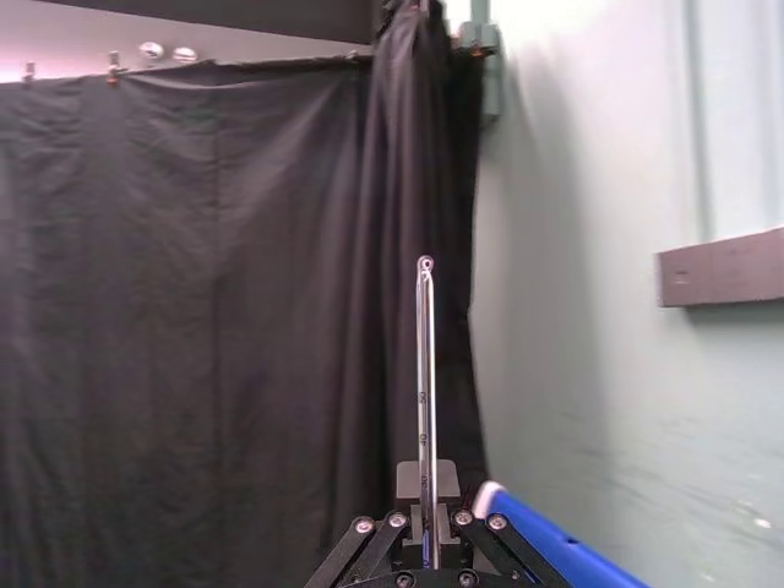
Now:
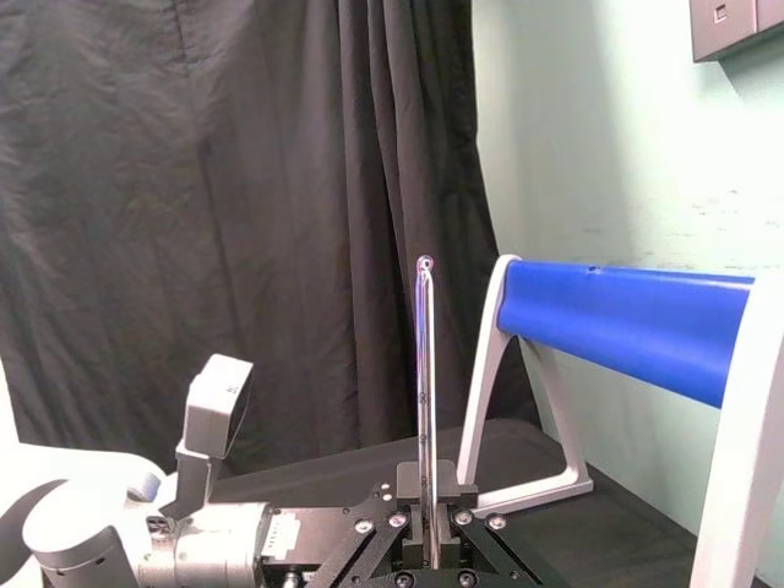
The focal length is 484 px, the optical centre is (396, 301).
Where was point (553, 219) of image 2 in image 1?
[534, 393]
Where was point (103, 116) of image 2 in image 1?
[130, 243]
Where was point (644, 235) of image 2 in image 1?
[617, 434]
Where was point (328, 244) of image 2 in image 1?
[322, 390]
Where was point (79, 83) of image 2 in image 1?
[114, 211]
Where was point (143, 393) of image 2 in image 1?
[108, 515]
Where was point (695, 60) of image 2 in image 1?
[664, 305]
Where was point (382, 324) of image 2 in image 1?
[365, 479]
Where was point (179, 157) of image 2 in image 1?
[193, 289]
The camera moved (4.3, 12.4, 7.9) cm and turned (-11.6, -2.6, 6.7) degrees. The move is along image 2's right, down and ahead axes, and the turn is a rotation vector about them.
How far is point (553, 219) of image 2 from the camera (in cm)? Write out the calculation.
In image 1: (534, 393)
Lens distortion: small
Without the rotation = (534, 393) rotated by (11.6, 2.6, -6.7) degrees = (560, 277)
Parallax in y = 277 − 219 = 58 px
Pixels from centre = 277 − 301 = -24 px
Depth = (focal length × move down − pixels from centre × move ahead) ÷ parallax = (484 × 12.4 − (-24) × 7.9) ÷ 58 = (6001.6 − (-189.6)) ÷ 58 = 6191.2 ÷ 58 = 106.7 cm
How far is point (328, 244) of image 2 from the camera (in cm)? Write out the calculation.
In image 1: (322, 390)
Lens distortion: small
Without the rotation = (322, 390) rotated by (11.6, 2.6, -6.7) degrees = (350, 298)
Parallax in y = 298 − 244 = 54 px
Pixels from centre = 298 − 301 = -3 px
Depth = (focal length × move down − pixels from centre × move ahead) ÷ parallax = (484 × 12.4 − (-3) × 7.9) ÷ 54 = (6001.6 − (-23.7)) ÷ 54 = 6025.3 ÷ 54 = 111.6 cm
